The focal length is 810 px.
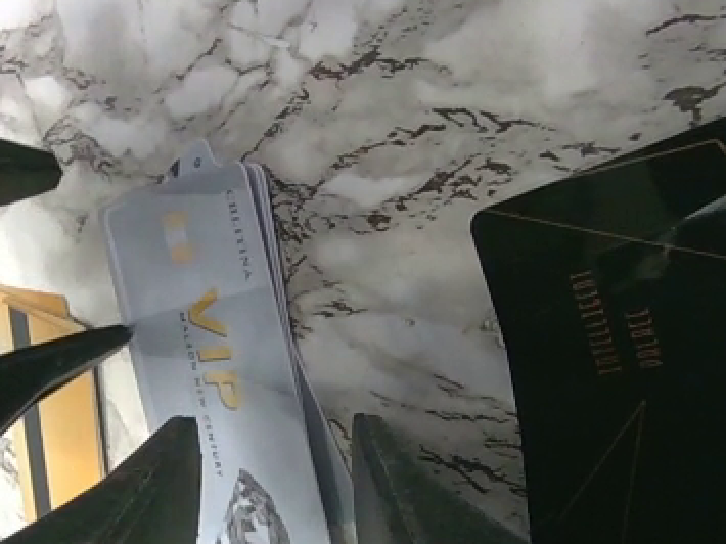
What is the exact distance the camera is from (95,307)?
214 mm

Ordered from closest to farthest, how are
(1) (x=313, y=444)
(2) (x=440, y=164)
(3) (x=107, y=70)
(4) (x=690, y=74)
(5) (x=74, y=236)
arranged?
(4) (x=690, y=74)
(2) (x=440, y=164)
(1) (x=313, y=444)
(3) (x=107, y=70)
(5) (x=74, y=236)

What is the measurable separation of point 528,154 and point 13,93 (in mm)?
164

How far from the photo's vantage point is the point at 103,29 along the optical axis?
0.187 metres

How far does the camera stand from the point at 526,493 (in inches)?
5.09

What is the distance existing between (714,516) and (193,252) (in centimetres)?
11.1

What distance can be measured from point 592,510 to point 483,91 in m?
0.064

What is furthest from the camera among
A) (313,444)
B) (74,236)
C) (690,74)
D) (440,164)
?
(74,236)

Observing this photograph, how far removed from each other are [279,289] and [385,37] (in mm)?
53

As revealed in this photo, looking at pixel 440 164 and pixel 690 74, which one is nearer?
pixel 690 74

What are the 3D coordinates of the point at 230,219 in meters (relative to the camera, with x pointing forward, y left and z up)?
(0.161, 0.027, 0.010)

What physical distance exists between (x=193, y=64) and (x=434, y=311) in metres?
0.075

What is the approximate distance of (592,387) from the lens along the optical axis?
0.114m

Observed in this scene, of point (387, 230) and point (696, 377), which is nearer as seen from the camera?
point (696, 377)

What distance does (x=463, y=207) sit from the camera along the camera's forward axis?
0.422 feet

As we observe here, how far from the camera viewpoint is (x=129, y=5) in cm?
17.9

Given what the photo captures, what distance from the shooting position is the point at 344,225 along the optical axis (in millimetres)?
146

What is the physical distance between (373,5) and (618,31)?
4.2cm

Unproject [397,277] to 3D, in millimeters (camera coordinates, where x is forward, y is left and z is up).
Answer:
(140, -6, -1)

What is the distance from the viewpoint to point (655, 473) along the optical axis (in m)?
0.110

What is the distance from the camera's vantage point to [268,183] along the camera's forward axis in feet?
0.518

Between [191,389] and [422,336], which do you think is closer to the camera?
[422,336]

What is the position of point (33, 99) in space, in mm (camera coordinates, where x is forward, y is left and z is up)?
(216, 90, 47)
